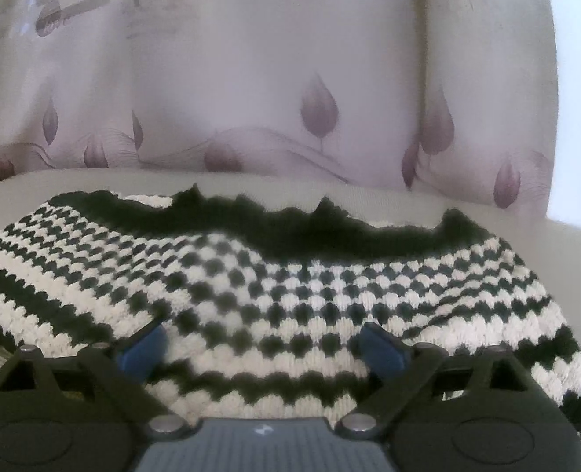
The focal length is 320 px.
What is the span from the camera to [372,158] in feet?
1.489

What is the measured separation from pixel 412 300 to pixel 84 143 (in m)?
0.596

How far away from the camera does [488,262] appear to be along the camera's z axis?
0.654 feet

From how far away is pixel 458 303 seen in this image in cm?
16.2

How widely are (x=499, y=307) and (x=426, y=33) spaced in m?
0.353

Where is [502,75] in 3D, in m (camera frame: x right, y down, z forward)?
(0.296, -0.220, 0.342)

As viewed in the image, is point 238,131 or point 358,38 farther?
point 238,131

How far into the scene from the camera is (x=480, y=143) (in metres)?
0.397

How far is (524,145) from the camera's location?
391 mm

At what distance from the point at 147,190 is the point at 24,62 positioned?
0.430 m

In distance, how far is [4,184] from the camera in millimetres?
466

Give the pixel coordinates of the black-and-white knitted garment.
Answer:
[267, 290]

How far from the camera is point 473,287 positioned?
17.4 centimetres

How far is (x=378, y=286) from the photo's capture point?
18.7 centimetres

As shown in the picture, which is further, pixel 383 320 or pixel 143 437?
pixel 383 320

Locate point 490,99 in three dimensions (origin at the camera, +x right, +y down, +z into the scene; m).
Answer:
(0.279, -0.188, 0.362)

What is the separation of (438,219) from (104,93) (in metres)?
0.540
